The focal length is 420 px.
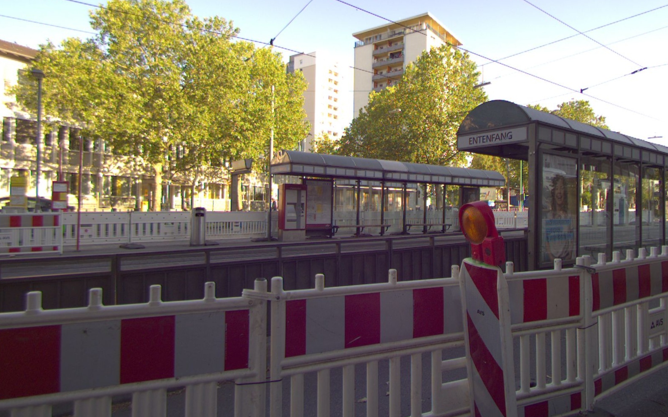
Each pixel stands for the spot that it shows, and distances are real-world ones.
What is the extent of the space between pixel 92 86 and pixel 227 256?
2277 cm

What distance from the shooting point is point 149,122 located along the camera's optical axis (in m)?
30.2

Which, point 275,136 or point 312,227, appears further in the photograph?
point 275,136

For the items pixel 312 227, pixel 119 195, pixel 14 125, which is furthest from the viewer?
pixel 119 195

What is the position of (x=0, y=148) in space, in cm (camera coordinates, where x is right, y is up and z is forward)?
(-2494, 438, 3261)

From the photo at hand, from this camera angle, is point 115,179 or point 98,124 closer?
point 98,124

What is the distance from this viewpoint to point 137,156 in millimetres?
34251

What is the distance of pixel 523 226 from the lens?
6.38 meters

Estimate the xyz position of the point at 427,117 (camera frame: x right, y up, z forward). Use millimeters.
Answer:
(9624, 9015, 41837)

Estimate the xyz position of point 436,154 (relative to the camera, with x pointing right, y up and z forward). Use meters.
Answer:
(11.94, 6.00, 47.48)

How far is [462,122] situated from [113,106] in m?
28.1

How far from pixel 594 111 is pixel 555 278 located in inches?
2798

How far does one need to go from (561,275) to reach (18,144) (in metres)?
39.2

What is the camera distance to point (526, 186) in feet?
21.5

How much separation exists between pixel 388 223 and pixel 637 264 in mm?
15461

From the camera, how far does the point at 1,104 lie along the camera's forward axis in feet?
107

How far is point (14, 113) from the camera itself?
109 ft

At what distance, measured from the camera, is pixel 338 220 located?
55.9 feet

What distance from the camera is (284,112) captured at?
39040mm

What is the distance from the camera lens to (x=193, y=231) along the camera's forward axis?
13094 millimetres

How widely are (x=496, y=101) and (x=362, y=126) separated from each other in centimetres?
4567

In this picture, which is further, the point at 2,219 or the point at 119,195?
the point at 119,195

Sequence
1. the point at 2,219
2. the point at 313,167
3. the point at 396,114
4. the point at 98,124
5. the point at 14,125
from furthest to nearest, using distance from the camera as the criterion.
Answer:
the point at 396,114 > the point at 14,125 > the point at 98,124 > the point at 313,167 > the point at 2,219
